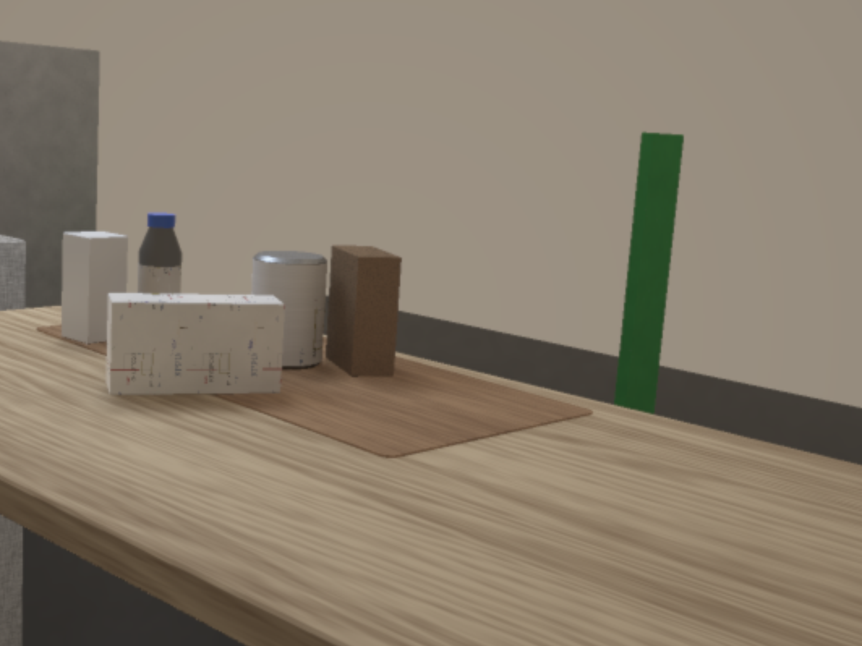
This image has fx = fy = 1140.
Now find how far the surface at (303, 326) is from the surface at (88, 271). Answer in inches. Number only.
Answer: 9.4
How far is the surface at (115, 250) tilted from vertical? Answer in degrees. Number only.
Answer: 0
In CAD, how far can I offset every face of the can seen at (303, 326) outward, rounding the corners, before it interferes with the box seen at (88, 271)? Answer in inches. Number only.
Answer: 6.0
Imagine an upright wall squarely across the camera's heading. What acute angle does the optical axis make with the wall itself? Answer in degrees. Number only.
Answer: 80
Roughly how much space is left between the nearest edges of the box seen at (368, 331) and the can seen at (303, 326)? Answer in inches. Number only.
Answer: 0.5
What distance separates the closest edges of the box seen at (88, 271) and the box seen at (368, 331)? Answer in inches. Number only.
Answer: 8.6
